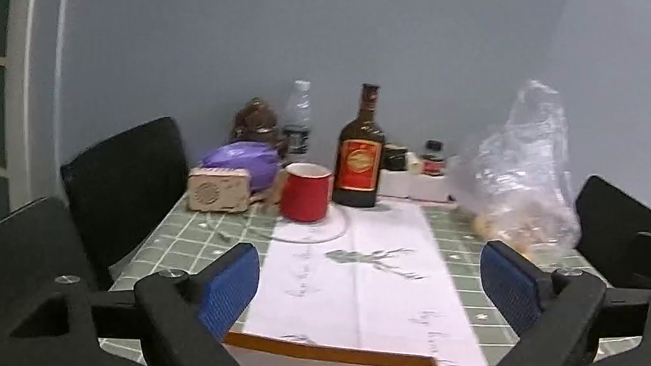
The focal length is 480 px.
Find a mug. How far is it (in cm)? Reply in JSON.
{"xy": [308, 182], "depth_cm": 83.4}
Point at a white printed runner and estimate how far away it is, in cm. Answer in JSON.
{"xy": [375, 288], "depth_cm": 66.5}
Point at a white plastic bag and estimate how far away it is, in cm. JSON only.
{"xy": [535, 222], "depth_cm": 77.9}
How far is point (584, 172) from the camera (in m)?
1.200
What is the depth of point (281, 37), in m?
1.057
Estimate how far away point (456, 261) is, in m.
0.785
